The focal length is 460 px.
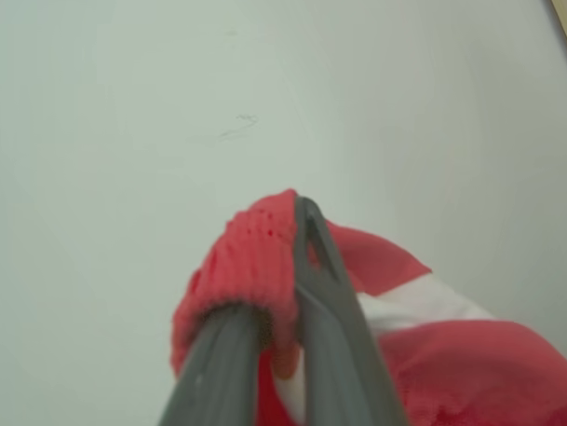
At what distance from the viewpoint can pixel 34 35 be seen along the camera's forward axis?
397 millimetres

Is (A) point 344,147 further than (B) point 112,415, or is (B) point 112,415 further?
(A) point 344,147

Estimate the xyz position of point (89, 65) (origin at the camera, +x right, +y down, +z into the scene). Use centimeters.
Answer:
(-18.3, -14.0, 42.3)

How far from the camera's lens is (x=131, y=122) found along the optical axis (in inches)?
17.33

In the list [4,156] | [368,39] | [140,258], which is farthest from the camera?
[368,39]

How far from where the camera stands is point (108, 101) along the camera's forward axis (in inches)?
16.91

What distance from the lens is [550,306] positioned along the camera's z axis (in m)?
0.879

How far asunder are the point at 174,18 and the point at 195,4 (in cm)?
3.4

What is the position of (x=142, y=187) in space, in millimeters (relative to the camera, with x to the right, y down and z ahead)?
(-136, -25, 439)

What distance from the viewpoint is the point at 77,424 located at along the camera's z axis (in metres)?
0.385

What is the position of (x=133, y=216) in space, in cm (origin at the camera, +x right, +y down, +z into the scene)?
(-14.2, 0.3, 43.0)

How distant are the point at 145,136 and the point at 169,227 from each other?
0.307 feet

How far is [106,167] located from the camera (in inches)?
16.60

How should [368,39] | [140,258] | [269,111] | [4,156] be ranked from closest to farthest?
[4,156]
[140,258]
[269,111]
[368,39]

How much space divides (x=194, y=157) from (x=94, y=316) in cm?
18.2

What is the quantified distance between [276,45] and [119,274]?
32.2cm

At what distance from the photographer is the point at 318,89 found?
574 millimetres

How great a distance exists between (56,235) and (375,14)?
525 mm

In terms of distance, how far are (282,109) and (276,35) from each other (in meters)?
0.093

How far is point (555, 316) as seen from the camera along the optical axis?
0.888 metres

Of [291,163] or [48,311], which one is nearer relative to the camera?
[48,311]

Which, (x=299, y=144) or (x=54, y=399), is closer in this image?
(x=54, y=399)

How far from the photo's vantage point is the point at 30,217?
0.380 meters
